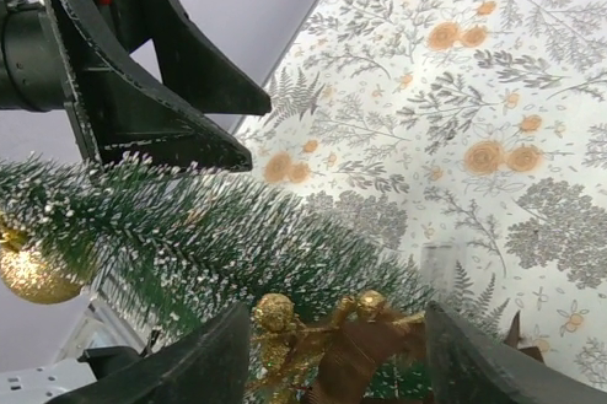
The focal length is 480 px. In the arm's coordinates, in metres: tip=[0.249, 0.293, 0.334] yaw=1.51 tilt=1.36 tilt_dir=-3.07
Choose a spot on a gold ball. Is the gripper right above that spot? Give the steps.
Gold ball: pixel (28, 276)
Going straight down, the gripper lands at: (376, 337)
Gap right in the picture ≈ -0.126 m
Gap up in the picture ≈ 0.030 m
Picture right, in the arm's axes = (cos(yaw), sin(yaw)) = (cos(1.51), sin(1.51)) = (0.061, 0.998)
Picture up, in the arm's axes = (-sin(yaw), cos(yaw)) = (-0.998, 0.061)
Move = gap right · picture right + gap up · picture up = -0.126 · (0.061, 0.998) + 0.030 · (-0.998, 0.061) = (-0.038, -0.124) m
Goal = tip + move = (0.249, 0.293) + (-0.038, -0.124) = (0.211, 0.169) m
Distance to move = √((-0.038)² + (-0.124)²) = 0.130 m
Lined up (within 0.02 m)? 0.130 ≥ 0.02, so no
